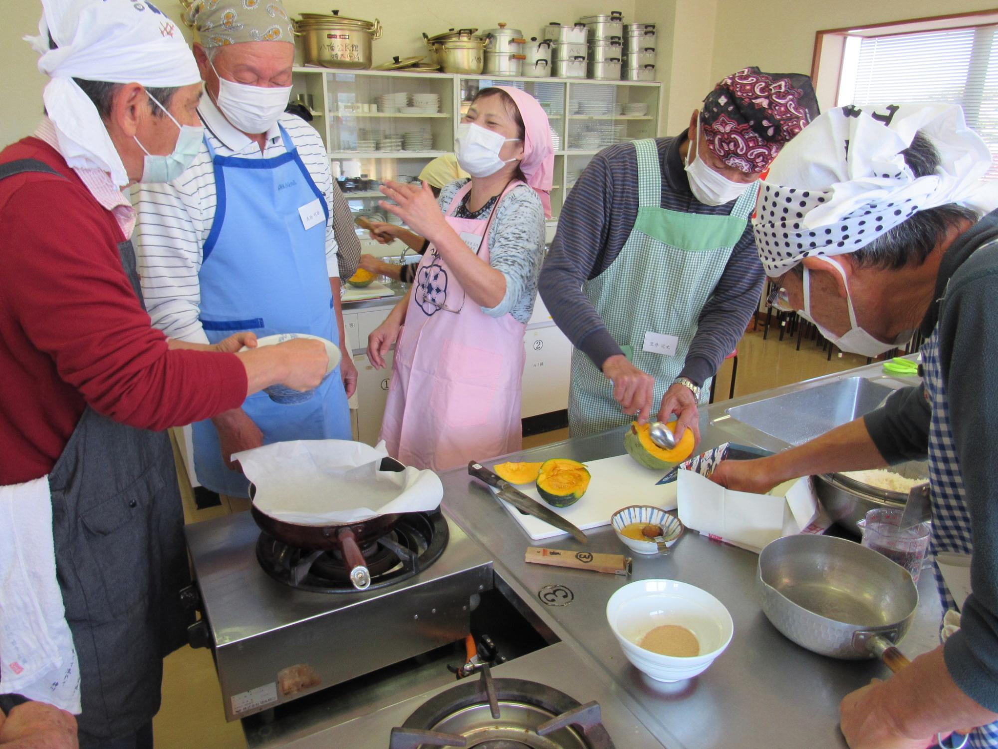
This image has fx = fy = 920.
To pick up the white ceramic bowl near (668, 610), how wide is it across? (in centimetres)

16.0 centimeters

